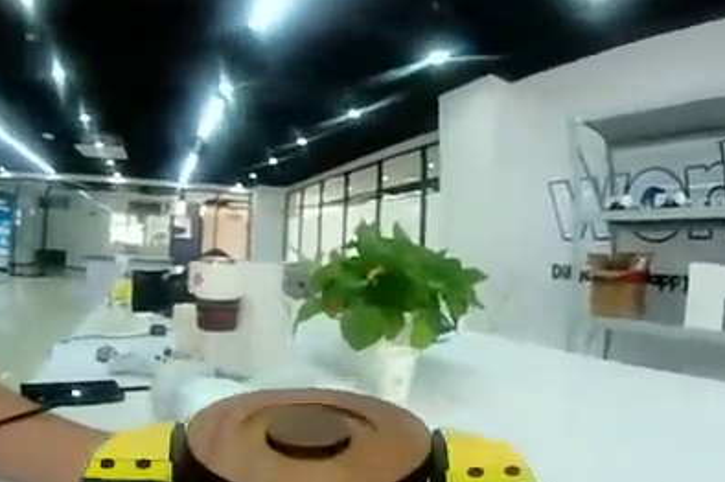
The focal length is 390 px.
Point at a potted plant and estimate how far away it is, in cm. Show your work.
Position in the image: (394, 291)
Endpoints: (330, 255), (436, 340)
Size in the image = sqrt((436 - 330)**2 + (340 - 255)**2) = 136 px
Actual size ~ 26.9 cm
Depth = focal length * actual size / size in the image = 390 * 26.9 / 136 = 77.1 cm
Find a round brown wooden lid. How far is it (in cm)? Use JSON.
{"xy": [300, 475], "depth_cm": 8.1}
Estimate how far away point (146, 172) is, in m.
5.735
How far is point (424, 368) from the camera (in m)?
0.788
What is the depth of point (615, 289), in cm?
163.4
